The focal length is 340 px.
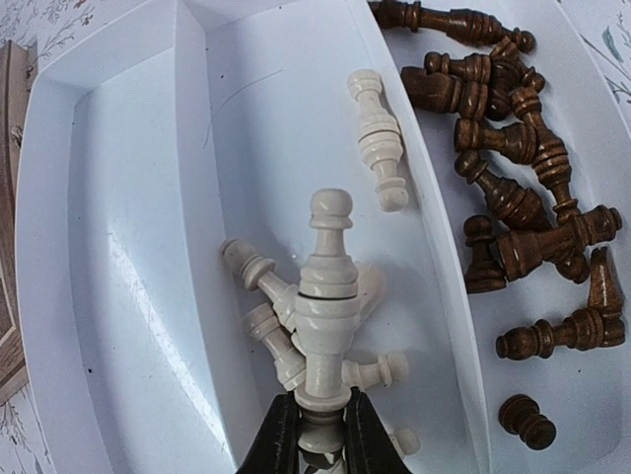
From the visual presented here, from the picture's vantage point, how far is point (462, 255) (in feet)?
0.384

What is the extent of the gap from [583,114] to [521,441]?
5.35 inches

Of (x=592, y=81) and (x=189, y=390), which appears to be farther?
(x=189, y=390)

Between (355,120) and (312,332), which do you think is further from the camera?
(355,120)

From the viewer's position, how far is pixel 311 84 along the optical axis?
0.138 metres

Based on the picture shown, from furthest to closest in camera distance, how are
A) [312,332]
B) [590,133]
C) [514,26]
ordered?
1. [514,26]
2. [590,133]
3. [312,332]

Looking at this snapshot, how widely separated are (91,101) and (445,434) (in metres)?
0.254

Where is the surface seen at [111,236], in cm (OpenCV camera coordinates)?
(-10.2, 0.1, 14.6)

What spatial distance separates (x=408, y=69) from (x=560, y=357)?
0.131 metres

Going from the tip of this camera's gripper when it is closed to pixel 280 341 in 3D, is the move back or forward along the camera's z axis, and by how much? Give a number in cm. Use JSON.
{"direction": "forward", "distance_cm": 2.0}

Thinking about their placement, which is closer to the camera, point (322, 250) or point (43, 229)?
point (322, 250)

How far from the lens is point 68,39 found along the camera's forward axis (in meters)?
0.189

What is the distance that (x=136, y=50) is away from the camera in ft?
0.496

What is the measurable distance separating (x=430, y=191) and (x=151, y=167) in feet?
0.413

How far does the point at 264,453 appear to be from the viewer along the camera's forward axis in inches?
2.40

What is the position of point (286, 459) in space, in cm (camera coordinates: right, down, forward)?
(-0.6, 4.7, 6.0)

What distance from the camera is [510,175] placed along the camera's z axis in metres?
0.117

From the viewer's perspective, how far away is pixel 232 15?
0.148 m

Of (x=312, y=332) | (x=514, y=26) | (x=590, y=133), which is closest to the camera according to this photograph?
(x=312, y=332)

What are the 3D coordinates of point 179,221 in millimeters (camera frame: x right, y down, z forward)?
(-60, -6, 140)

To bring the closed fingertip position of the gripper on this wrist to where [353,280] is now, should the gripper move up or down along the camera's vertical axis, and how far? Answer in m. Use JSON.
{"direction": "up", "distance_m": 0.041}

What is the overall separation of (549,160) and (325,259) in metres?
0.094

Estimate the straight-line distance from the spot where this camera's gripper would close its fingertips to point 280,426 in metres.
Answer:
0.025

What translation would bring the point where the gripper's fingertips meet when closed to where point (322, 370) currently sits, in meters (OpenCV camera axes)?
(0.000, -0.018, -0.014)

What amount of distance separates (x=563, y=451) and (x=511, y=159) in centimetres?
12.7

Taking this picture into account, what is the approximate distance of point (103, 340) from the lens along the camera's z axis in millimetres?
139

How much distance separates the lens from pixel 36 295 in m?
0.122
